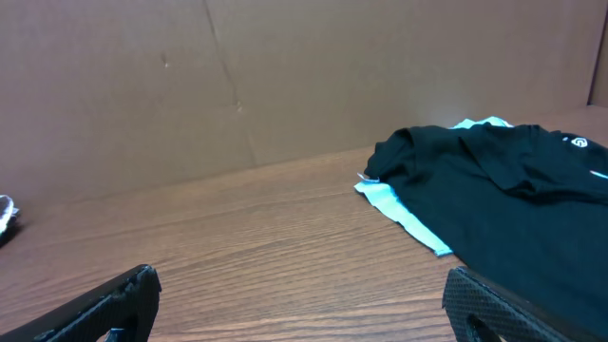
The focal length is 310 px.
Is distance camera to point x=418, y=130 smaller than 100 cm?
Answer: Yep
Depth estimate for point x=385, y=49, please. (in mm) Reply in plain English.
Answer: Measured from the camera, point x=385, y=49 is 545 mm away.
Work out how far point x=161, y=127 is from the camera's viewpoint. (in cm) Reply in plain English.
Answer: From where the picture was taken, point x=161, y=127 is about 59.5 cm away.
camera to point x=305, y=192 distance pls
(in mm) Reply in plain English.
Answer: The range from the camera to point x=305, y=192 is 513 mm.
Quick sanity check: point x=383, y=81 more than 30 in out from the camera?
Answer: Nope
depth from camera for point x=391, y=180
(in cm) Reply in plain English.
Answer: The distance between the lens and point x=391, y=180 is 45.1 cm.
